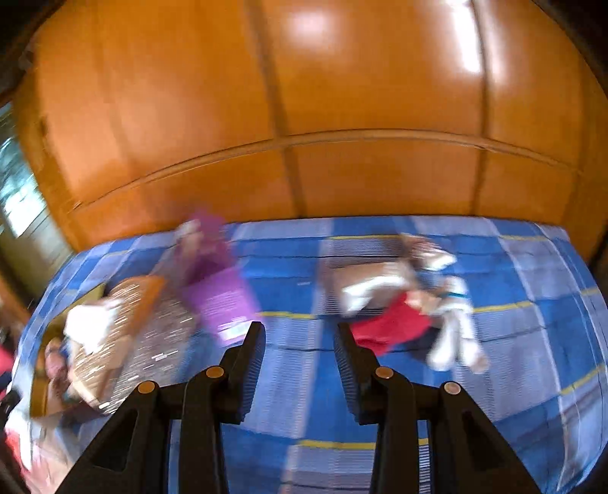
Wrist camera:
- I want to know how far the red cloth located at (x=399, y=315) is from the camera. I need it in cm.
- That's 22.5 centimetres.
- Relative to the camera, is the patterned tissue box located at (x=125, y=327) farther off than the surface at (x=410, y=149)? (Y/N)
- N
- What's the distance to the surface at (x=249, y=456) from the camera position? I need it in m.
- The depth is 0.175 metres.
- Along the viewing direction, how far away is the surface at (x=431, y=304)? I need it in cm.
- About 22.8 centimetres from the camera.
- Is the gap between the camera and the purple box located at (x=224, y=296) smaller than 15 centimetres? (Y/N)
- N
